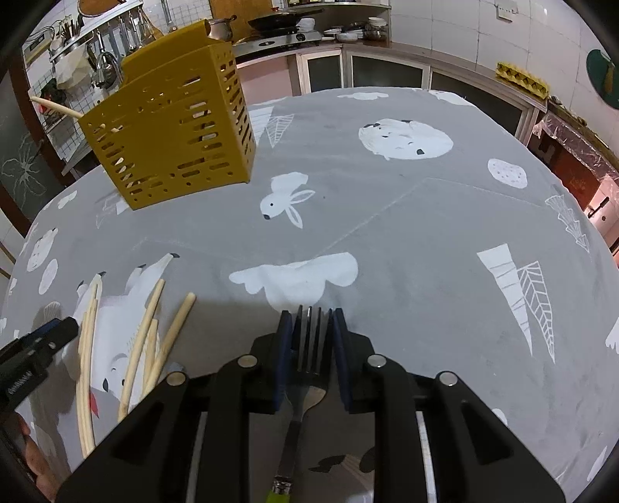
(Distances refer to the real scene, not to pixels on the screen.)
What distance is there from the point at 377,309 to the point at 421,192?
108mm

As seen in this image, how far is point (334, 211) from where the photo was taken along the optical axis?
0.559ft

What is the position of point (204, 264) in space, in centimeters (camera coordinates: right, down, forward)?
(-7.5, 0.7, 15.6)

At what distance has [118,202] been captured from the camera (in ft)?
0.732

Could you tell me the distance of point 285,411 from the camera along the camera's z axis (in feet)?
0.326

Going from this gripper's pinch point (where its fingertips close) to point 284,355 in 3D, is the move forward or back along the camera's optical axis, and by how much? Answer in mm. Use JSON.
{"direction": "back", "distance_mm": 47}

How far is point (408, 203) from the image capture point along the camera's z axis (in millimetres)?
168

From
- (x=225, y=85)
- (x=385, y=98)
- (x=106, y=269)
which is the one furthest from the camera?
(x=385, y=98)

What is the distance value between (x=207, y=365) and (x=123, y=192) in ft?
0.679

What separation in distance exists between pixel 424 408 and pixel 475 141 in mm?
303

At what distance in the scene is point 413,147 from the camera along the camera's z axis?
21.3cm

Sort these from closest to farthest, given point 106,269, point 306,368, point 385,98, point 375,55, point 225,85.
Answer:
point 306,368 → point 225,85 → point 106,269 → point 385,98 → point 375,55

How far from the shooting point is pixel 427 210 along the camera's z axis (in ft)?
0.535

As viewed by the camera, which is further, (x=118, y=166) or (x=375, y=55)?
(x=375, y=55)

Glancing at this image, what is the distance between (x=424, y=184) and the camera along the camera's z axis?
0.180m

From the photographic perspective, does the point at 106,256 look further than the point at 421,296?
Yes

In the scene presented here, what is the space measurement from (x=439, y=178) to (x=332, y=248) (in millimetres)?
123

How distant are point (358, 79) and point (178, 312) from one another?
4.817 feet

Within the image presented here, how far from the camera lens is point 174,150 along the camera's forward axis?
169 mm

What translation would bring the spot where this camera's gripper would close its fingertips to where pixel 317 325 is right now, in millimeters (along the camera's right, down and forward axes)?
(3, 0, -9)

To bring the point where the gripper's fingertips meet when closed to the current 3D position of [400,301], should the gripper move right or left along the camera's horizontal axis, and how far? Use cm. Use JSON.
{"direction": "right", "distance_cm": 5.0}

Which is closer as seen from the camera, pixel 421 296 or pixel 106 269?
pixel 421 296

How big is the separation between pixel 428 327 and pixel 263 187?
16.4 centimetres

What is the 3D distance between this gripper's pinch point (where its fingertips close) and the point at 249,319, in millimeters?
36

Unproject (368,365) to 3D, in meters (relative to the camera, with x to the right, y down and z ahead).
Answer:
(0.019, 0.037, 0.072)

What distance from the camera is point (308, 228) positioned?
164 mm

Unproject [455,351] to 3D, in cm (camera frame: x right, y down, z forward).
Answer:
(7.9, 5.3, 10.5)
